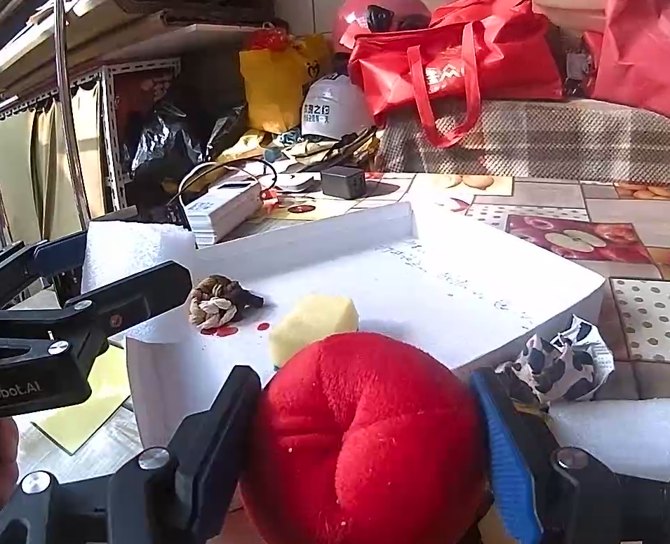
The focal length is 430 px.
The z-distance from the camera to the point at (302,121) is 100.9 centimetres.
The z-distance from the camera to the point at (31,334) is 12.5 centimetres.
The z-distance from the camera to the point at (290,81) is 97.5 centimetres.
